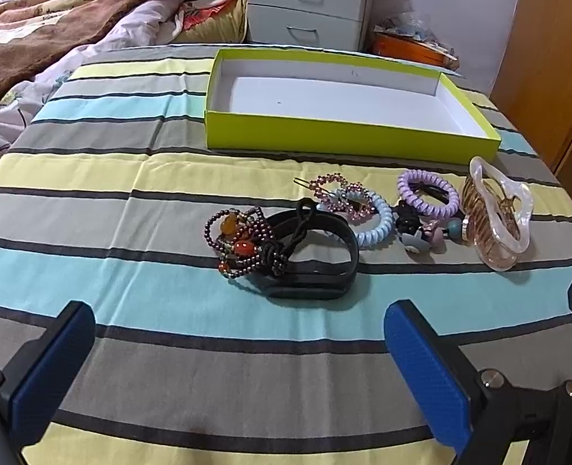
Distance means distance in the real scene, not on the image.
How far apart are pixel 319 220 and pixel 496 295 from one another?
0.14m

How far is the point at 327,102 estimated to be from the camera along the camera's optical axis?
337 millimetres

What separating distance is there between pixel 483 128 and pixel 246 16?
38.74 inches

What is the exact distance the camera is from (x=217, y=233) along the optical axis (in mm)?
214

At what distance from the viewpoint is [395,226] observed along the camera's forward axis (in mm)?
235

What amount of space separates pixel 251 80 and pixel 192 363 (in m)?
0.30

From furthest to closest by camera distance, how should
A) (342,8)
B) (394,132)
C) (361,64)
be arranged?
(342,8) > (361,64) > (394,132)

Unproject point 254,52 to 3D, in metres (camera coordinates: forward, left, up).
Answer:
(0.345, 0.031, 0.198)

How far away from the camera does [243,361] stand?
0.16 metres

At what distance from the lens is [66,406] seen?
12.7 cm

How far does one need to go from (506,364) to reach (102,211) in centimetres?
28.1

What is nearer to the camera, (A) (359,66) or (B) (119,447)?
(B) (119,447)

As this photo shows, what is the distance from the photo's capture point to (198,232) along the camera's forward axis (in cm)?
21.3

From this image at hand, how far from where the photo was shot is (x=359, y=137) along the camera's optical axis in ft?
0.88

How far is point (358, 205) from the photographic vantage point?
0.24 meters

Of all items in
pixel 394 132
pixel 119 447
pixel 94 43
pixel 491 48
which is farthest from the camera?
pixel 491 48

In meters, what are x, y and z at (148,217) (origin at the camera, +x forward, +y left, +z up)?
(0.213, 0.089, 0.009)

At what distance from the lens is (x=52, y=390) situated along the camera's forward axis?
71 mm

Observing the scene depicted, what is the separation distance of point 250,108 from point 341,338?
228 mm

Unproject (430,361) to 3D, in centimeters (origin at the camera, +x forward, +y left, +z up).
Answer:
(8.7, -4.1, -3.6)

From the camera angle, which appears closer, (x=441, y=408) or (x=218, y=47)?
(x=441, y=408)

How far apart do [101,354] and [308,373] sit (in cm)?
10.3
